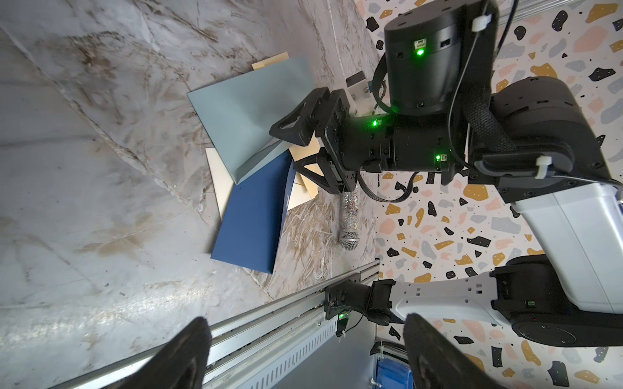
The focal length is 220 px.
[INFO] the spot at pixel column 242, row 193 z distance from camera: 30 cm
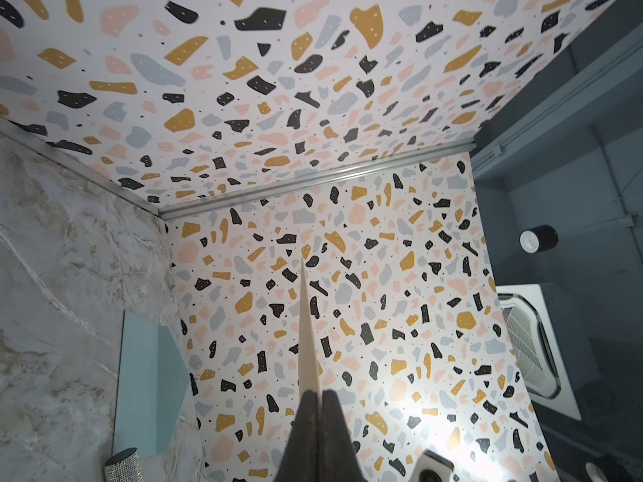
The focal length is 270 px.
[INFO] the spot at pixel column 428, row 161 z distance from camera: 84 cm
